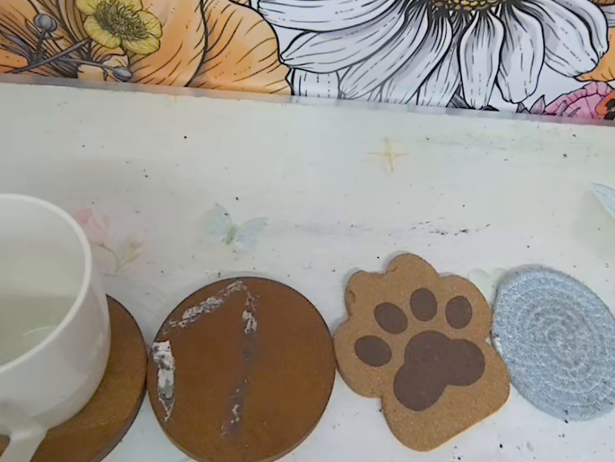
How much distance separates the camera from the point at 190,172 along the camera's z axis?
16.95 inches

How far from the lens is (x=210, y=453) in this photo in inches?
12.32

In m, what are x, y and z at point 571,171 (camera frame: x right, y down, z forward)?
(0.247, -0.052, 0.472)

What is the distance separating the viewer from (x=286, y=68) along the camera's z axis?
49.0 cm

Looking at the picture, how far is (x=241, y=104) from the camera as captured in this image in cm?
47.7

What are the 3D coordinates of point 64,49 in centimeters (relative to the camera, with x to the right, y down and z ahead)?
(-19.3, -13.9, 47.7)

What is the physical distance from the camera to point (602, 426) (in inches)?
13.58

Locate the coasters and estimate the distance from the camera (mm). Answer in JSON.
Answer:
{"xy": [418, 361], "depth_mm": 354}

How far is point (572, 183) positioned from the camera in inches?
18.26

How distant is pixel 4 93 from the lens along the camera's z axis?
0.456 meters

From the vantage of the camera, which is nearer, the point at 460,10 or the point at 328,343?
the point at 328,343

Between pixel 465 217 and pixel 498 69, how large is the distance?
15.5cm

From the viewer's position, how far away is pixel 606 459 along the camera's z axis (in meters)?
0.333

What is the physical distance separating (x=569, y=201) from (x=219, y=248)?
0.298 m

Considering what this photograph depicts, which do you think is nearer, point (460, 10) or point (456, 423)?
point (456, 423)

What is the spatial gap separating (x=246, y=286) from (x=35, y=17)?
26.6 cm

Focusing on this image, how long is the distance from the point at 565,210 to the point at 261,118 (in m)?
0.273

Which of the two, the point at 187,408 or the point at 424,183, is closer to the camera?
the point at 187,408
